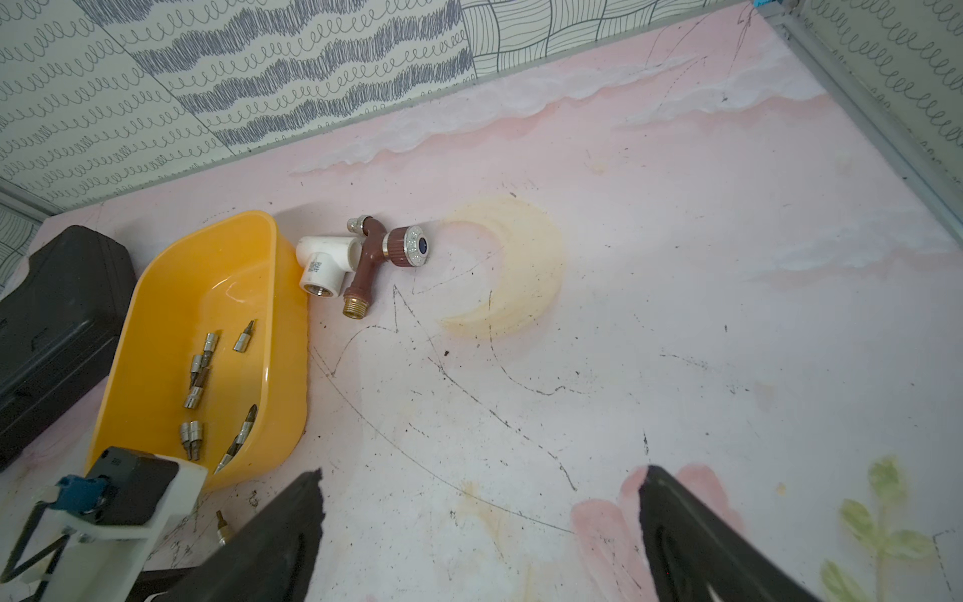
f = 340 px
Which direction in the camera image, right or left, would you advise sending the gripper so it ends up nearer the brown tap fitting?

left

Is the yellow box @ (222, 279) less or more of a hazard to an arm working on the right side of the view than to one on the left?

less

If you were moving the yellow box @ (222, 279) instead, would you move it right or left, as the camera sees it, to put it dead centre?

right

